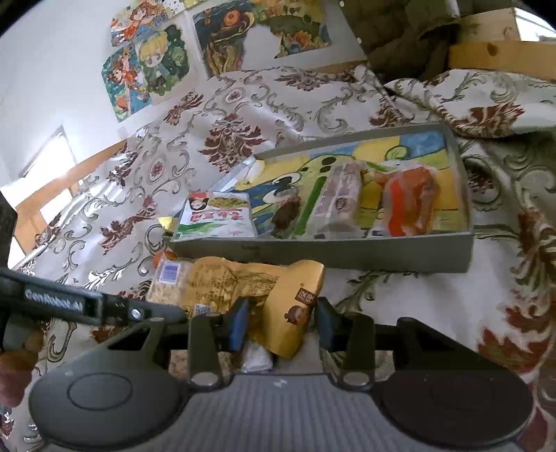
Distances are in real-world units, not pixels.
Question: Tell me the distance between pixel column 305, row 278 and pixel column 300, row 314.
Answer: 0.021 meters

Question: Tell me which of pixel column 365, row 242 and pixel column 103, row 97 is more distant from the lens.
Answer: pixel column 103, row 97

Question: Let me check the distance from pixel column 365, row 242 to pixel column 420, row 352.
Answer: 0.114 meters

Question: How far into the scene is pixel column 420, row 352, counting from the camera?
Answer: 0.063 meters

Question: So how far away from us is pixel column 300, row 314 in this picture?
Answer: 0.132 meters

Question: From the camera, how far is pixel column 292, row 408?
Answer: 0.045 meters

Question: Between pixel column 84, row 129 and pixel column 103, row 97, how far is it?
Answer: 0.259 meters

